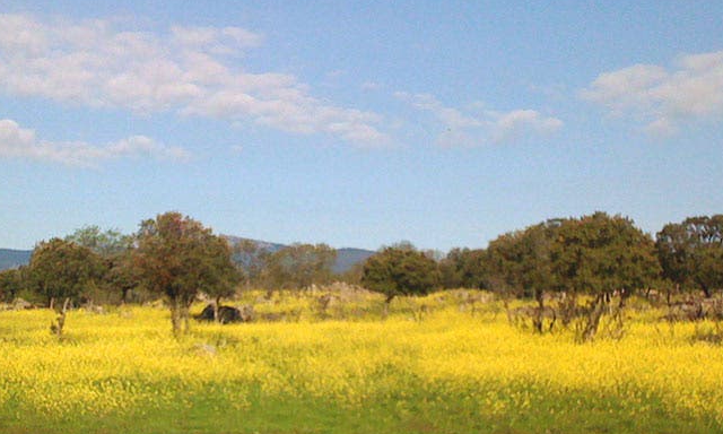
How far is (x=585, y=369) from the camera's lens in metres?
24.4

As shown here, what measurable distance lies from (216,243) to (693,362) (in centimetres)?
2620

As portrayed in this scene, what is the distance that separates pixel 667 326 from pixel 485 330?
35.3 ft

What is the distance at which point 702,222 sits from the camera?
58754 mm

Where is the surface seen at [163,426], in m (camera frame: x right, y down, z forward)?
(-4.83, 5.10, 16.83)

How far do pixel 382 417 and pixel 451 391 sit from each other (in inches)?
158

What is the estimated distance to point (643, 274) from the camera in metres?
35.1

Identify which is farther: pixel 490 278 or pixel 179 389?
pixel 490 278

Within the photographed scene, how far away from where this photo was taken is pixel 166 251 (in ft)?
130

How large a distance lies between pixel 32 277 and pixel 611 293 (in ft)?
109

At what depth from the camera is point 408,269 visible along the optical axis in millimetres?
59527

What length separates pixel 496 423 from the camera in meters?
17.5

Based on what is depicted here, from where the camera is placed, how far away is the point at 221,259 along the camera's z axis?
42.0m

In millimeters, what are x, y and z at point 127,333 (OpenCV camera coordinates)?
(-13884, 6922, 41190)

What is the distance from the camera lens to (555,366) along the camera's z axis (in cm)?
2500

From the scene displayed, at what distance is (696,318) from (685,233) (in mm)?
14600

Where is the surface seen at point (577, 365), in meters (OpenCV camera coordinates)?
(7.51, 5.21, 25.17)

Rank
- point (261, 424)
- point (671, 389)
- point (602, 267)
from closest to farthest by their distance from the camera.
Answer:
point (261, 424) → point (671, 389) → point (602, 267)

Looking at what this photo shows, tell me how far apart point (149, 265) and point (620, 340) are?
80.5 feet

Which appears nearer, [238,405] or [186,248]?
[238,405]

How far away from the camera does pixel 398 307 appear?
64.7 meters

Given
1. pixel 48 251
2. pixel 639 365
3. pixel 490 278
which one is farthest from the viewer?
pixel 490 278
